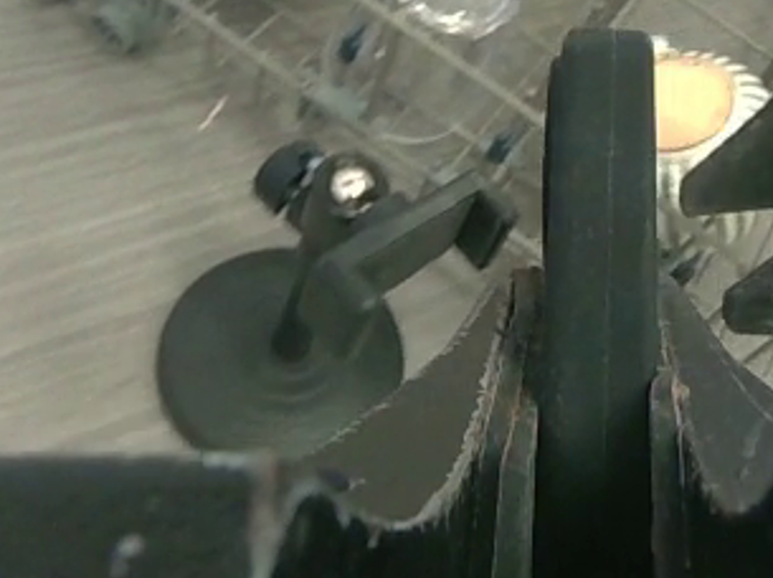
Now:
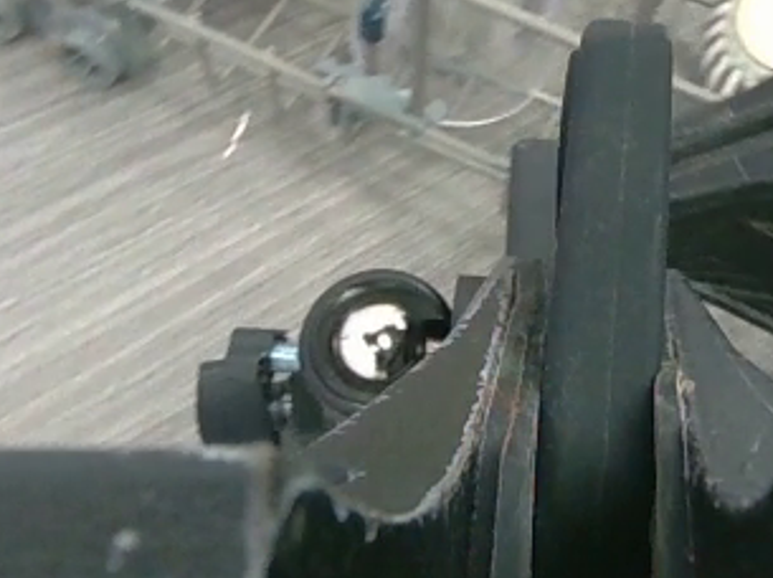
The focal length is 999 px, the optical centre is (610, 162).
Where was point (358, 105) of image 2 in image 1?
[323, 107]
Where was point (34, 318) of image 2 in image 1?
[28, 219]
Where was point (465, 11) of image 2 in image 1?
[418, 53]
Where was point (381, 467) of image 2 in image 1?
on the gripper
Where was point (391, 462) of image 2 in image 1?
on the gripper
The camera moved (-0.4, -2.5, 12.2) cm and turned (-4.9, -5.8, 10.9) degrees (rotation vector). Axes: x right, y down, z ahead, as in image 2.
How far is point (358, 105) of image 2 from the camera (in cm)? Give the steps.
Match in image 1: (323, 107)
Lens distortion: small
Corrected for the turn = (323, 107) rotated by (4.9, 5.8, -10.9) degrees = (415, 69)
Shift in x = 415 - 358 = 57 px
Pixels from centre = 415 - 610 = -195 px
Depth = (focal length * move right - pixels from centre * move ahead) / shift = (999 * (-0.4) - (-195) * 12.2) / 57 = (-399.6 - (-2379)) / 57 = 1979.4 / 57 = 34.7 cm
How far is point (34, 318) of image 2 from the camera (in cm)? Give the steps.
Match in image 1: (28, 219)
Lens distortion: small
Corrected for the turn = (28, 219) rotated by (4.9, 5.8, -10.9) degrees = (170, 227)
Shift in x = 170 - 34 = 136 px
Pixels from centre = 170 - 610 = -440 px
Depth = (focal length * move right - pixels from centre * move ahead) / shift = (999 * (-0.4) - (-440) * 12.2) / 136 = (-399.6 - (-5368)) / 136 = 4968.4 / 136 = 36.5 cm
